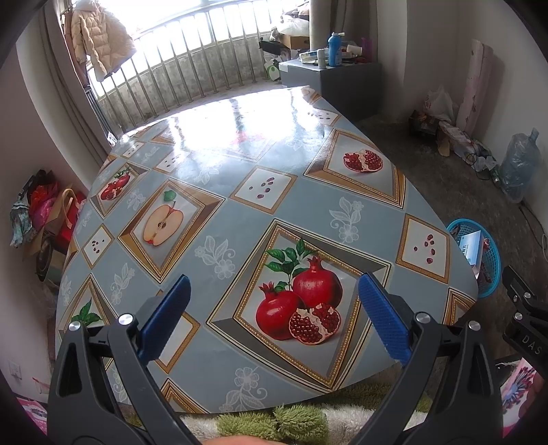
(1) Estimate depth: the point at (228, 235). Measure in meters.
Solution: 0.23 m.
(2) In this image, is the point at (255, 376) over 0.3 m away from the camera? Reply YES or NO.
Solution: NO.
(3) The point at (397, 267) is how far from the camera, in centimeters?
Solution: 18 cm.
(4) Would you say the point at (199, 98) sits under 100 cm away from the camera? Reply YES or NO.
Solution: NO.
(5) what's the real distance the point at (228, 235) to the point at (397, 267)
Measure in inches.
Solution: 7 in.
